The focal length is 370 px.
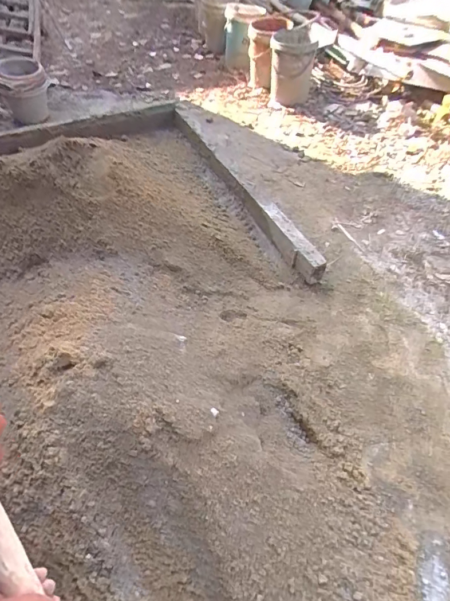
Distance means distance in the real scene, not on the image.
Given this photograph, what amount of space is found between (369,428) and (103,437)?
0.839 m

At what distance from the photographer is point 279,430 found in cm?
106.2

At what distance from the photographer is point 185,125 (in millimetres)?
2158

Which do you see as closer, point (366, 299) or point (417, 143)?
point (366, 299)

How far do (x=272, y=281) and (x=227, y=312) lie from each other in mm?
251

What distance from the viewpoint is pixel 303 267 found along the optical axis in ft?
4.846

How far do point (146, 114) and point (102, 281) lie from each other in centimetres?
139.8

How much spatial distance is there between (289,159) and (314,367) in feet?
4.599

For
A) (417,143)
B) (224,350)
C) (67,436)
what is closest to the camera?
(67,436)

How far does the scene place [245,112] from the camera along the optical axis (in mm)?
2446

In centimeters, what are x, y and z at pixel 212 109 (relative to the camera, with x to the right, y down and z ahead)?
(-8.8, -136.4, 262.4)

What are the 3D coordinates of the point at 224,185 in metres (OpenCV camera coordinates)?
(-0.004, -0.587, 1.877)

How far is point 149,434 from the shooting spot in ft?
2.383

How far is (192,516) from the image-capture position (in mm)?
733

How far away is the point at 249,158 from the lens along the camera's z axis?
81.05 inches

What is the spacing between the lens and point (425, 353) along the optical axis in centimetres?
135.1

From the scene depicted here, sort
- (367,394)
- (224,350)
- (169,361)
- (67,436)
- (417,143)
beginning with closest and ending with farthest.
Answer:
(67,436)
(169,361)
(224,350)
(367,394)
(417,143)

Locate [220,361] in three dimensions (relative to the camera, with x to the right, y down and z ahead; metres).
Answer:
(-0.012, 0.170, 1.026)

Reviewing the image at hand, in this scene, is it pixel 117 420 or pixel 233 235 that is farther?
pixel 233 235

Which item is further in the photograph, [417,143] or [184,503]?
[417,143]

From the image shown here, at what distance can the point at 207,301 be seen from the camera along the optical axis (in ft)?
4.599

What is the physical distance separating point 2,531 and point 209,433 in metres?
0.443

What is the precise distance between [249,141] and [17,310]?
156.4cm
